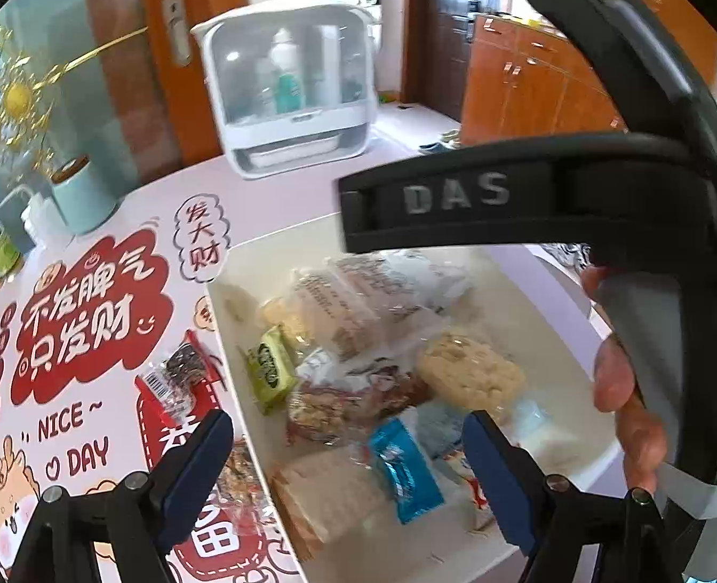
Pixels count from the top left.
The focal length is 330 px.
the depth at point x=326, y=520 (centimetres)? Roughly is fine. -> 16 cm.
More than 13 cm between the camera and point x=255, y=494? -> Yes.
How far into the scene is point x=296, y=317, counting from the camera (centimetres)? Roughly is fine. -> 30 cm.
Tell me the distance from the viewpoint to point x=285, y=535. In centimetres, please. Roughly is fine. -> 14 cm.
